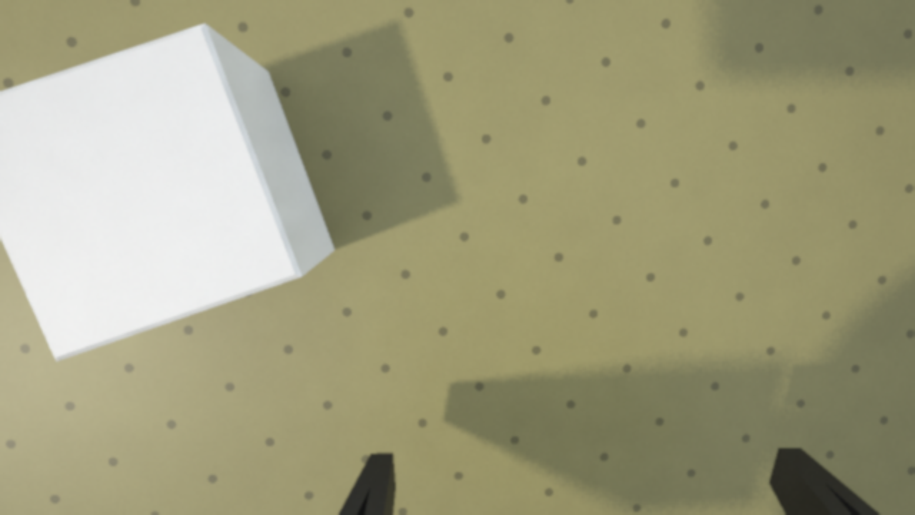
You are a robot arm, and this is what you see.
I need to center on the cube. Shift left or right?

left

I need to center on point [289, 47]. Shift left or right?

left

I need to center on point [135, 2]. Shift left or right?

left

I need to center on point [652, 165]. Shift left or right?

right

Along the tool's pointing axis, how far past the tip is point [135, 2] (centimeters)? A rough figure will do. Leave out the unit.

4

